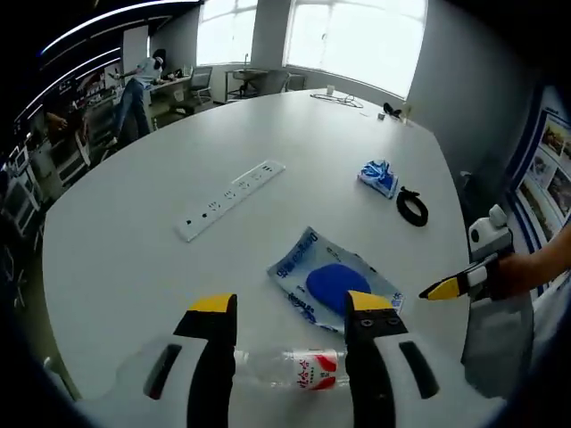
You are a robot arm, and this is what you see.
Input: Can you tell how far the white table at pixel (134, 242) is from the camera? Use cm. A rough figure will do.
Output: Close to 26 cm.
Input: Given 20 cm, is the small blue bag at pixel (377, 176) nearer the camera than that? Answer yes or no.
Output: no
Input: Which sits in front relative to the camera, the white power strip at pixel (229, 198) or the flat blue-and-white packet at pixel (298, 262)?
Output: The flat blue-and-white packet.
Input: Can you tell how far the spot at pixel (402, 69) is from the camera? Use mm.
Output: Around 1398 mm.
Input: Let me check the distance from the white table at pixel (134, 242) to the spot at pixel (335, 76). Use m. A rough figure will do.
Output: 2.56 m or so.
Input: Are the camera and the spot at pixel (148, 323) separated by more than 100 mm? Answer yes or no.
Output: yes
